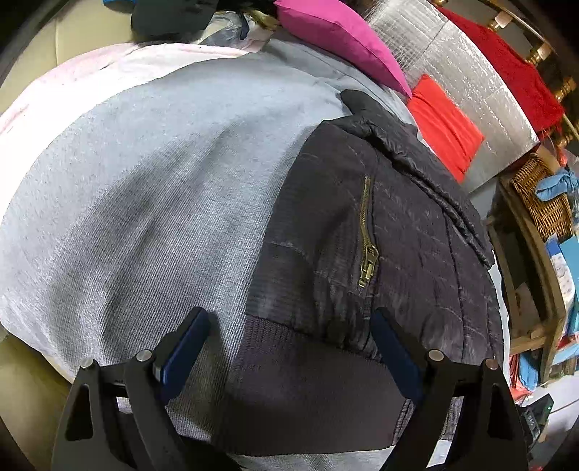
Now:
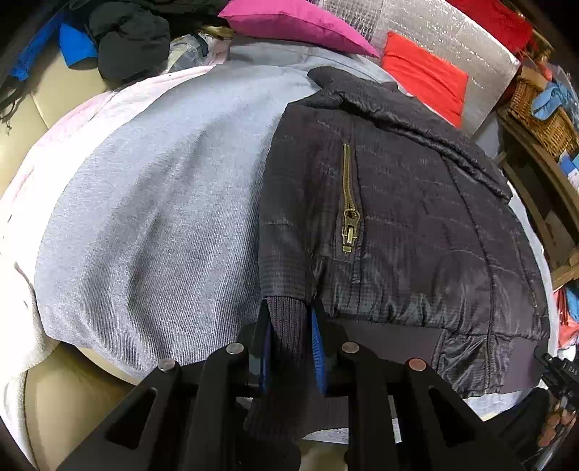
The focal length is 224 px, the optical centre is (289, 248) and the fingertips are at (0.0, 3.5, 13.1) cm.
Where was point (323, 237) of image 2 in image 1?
[343, 267]
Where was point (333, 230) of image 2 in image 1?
[352, 262]
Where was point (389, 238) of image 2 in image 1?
[397, 282]
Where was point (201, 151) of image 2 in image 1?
[218, 152]
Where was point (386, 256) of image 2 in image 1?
[391, 299]
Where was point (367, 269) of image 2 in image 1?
[376, 307]
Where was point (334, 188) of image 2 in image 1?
[354, 221]
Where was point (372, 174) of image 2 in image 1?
[384, 215]
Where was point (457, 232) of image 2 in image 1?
[444, 290]
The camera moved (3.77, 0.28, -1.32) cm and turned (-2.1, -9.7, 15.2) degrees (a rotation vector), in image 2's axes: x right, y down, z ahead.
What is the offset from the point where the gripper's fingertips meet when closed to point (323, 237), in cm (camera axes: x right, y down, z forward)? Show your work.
Same point in image 1: (343, 267)
Lens distortion: small
With the camera's turn undone = (343, 267) rotated by (2.1, 9.7, -15.2) degrees = (387, 239)
Shift in x = 387 - 323 = 64 px
Pixels from centre = 387 - 289 = 98 px
Depth = (focal length · move right - pixels from centre · move ahead) / shift = (224 · 3.77 - 98 · (-1.32)) / 64 = (844.48 - (-129.36)) / 64 = 973.84 / 64 = 15.2 cm
Right of the camera = (x - centre x) · depth / focal length = (323 - 289) · 15.2 / 224 = 2.3 cm
Down from the camera = (y - centre y) · depth / focal length = (237 - 248) · 15.2 / 224 = -0.7 cm
From the fingertips = (right, down, depth) - fingertips = (2.3, -0.7, 15.2) - (0.0, 3.5, 13.1) = (2.3, -4.2, 2.1) cm
Between the fingers? no
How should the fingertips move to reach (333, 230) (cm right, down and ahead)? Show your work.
Same point in image 1: (352, 262)
Lens distortion: small
With the camera's turn undone = (352, 262) rotated by (2.1, 9.7, -15.2) degrees = (395, 231)
Shift in x = 395 - 333 = 62 px
Pixels from centre = 395 - 289 = 106 px
Depth = (focal length · move right - pixels from centre · move ahead) / shift = (224 · 3.77 - 106 · (-1.32)) / 62 = (844.48 - (-139.92)) / 62 = 984.4 / 62 = 15.9 cm
Right of the camera = (x - centre x) · depth / focal length = (333 - 289) · 15.9 / 224 = 3.1 cm
Down from the camera = (y - centre y) · depth / focal length = (230 - 248) · 15.9 / 224 = -1.3 cm
From the fingertips = (right, down, depth) - fingertips = (3.1, -1.3, 15.9) - (0.0, 3.5, 13.1) = (3.1, -4.8, 2.8) cm
Between the fingers? no
